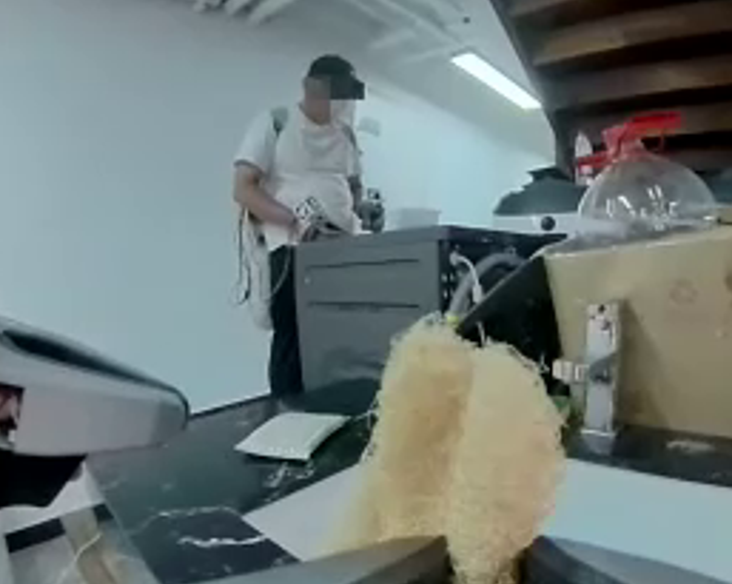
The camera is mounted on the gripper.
Prompt: how far away is the sponge near x=465, y=451 from the camera in this shot
Give it in cm. Leave out the unit.
Response: 9.2

Prompt: how far away is the point at x=670, y=209 from the camera in this shot
Give it in cm. Leave out the unit.
Response: 52.6

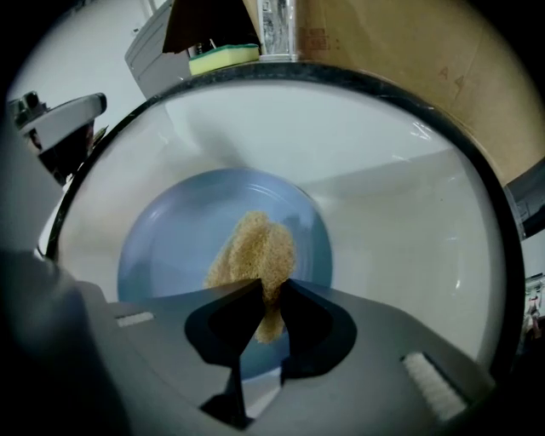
Prompt: how far away is the point at x=375, y=180 from the camera in this shot
Give it in cm. Leave out the unit.
Response: 11.2

Prompt: how far away is the plate near x=169, y=248 from the camera in this shot
Give it in cm. Leave out the unit.
Response: 15.3

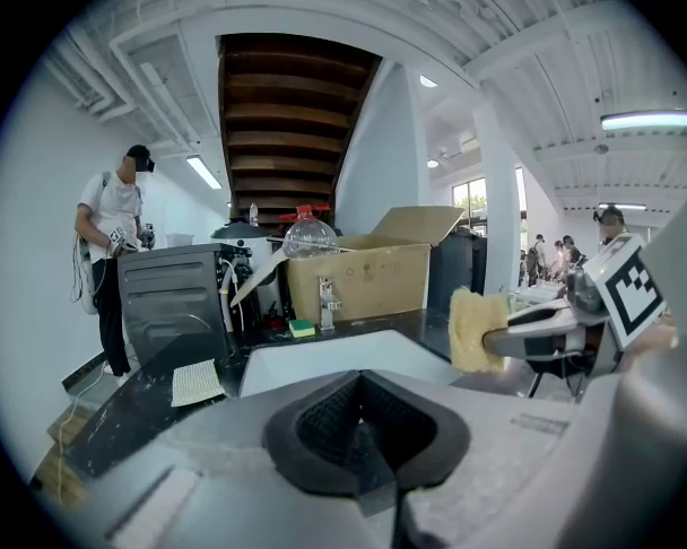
Prompt: how far away is the sponge near x=471, y=328 from the camera in this shot
Give it in cm. Leave out the unit.
Response: 14.3

Prompt: how far away is the point at x=372, y=147 from the camera in this shot
Give it in cm. Leave out the unit.
Response: 133.4

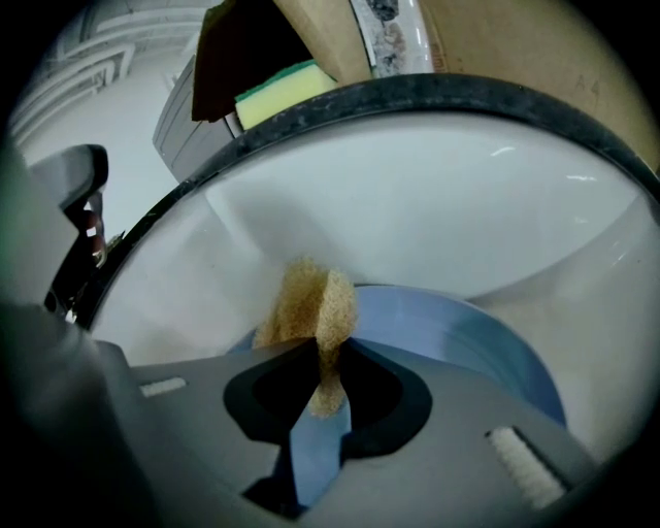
Prompt: how far away is the point at x=408, y=252 from the camera in this shot
Give it in cm. Leave out the unit.
Response: 9.9

Prompt: how far away is the plate near x=469, y=335 from the camera in this shot
Give it in cm. Leave out the unit.
Response: 9.1

